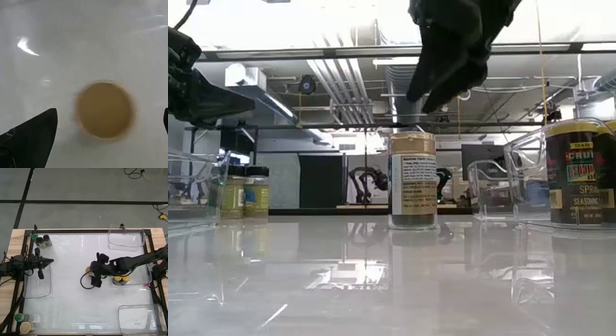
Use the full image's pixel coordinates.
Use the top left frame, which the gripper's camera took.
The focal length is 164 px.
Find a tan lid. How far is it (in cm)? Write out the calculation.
Location: (104, 109)
Opposite edges: (74, 108), (134, 112)
Size in the image = sqrt((134 - 74)^2 + (112 - 108)^2) = 60 px
Physical size ≈ 5.5 cm
Depth = focal length * physical size / size in the image = 164 * 5.5 / 60 = 15.0 cm
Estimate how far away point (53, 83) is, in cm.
26.7
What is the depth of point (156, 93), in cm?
29.1
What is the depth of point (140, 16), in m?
0.341
